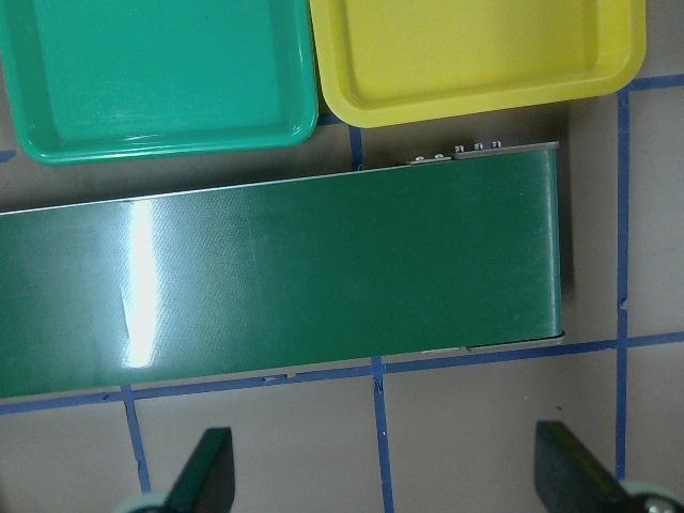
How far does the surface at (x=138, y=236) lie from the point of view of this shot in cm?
38.3
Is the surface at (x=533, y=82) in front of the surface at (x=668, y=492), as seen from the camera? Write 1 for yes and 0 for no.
1
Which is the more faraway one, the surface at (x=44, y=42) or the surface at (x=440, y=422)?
surface at (x=440, y=422)
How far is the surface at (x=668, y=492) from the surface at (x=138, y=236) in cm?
57.1
